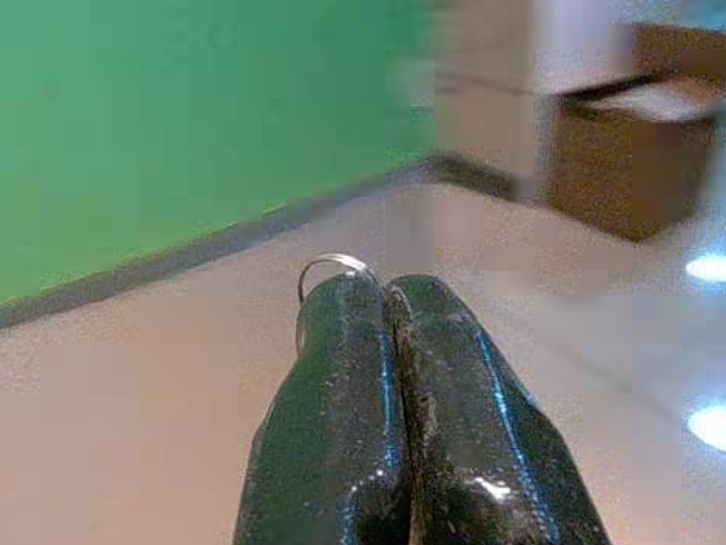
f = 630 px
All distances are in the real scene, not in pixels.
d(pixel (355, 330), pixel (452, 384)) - 1.4 cm
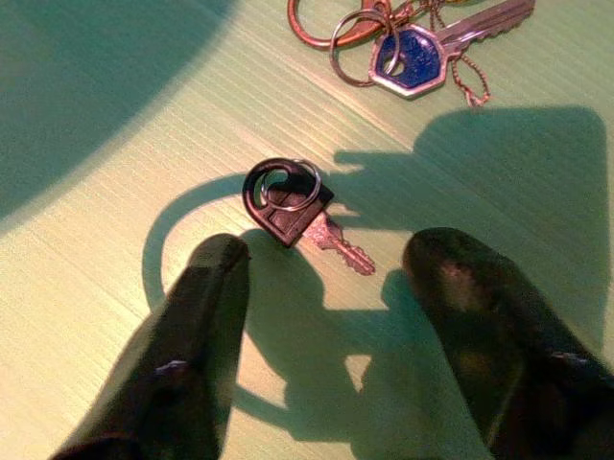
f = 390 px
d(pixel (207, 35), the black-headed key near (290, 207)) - 6.2 cm
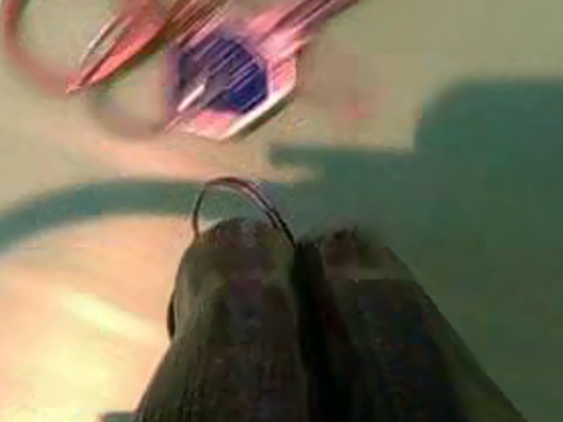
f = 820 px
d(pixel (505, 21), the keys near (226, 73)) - 4.4 cm
